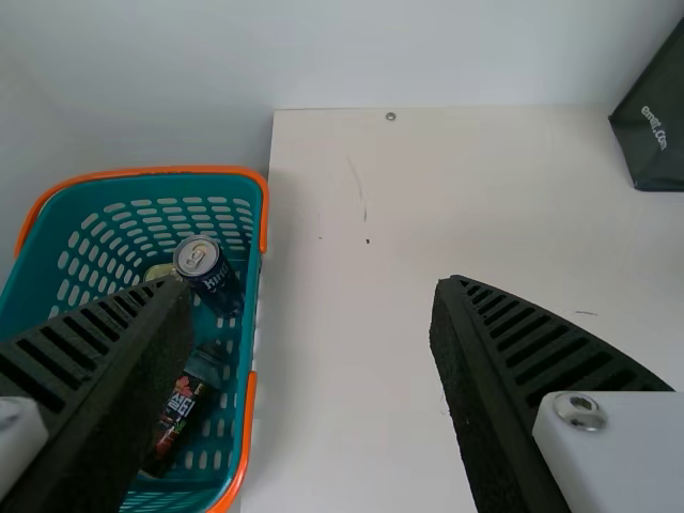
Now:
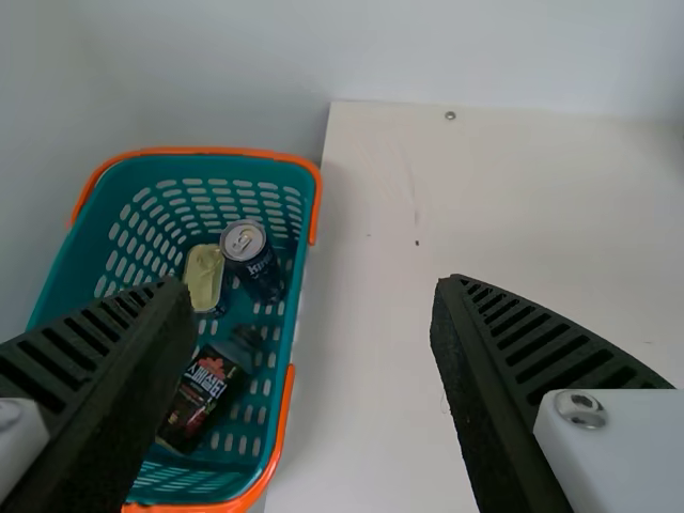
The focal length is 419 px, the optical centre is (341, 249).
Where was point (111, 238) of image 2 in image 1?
[61, 267]
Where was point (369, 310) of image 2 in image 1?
[327, 311]
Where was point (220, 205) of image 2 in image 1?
[173, 224]
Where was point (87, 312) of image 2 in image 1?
on the gripper
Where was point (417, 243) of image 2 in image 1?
[367, 241]
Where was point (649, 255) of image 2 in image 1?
[583, 231]
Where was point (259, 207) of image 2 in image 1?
[212, 222]
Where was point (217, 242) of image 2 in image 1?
[171, 260]
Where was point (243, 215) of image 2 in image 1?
[197, 231]
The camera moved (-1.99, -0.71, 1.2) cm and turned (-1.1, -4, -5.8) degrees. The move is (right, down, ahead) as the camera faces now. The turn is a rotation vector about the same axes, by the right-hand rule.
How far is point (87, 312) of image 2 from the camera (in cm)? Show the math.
In image 1: it moves with the camera, so can't triangulate
Estimated depth ≈ 9.6 cm
